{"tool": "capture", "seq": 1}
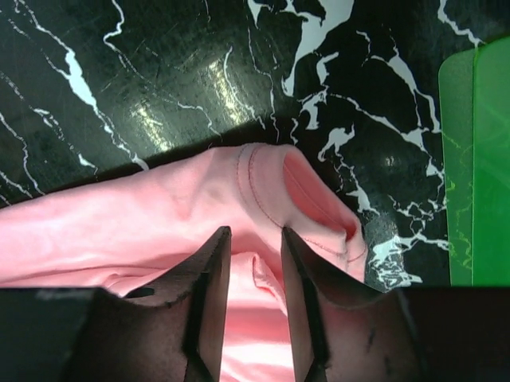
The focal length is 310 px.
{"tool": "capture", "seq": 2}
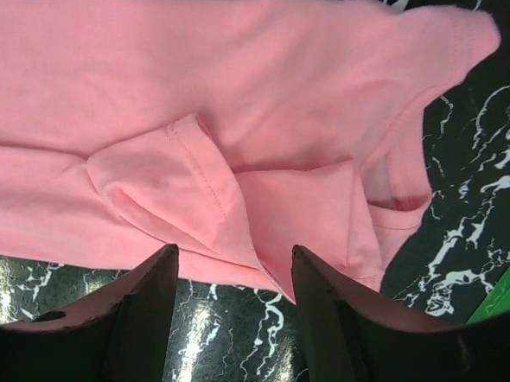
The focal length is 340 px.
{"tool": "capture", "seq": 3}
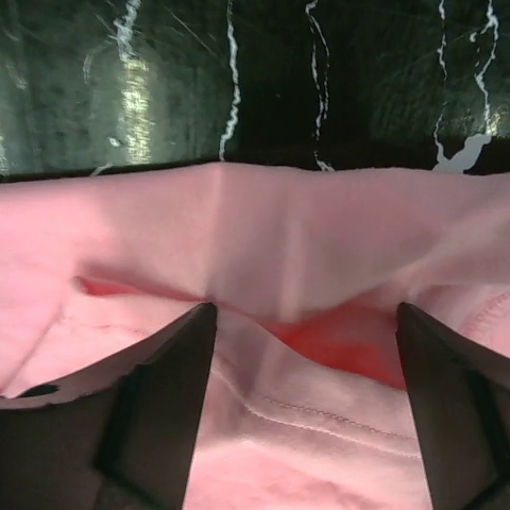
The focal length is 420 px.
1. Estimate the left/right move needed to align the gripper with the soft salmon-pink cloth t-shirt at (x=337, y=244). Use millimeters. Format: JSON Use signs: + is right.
{"right_mm": 10}
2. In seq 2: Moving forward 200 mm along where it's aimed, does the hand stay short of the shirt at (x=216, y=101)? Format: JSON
{"value": false}
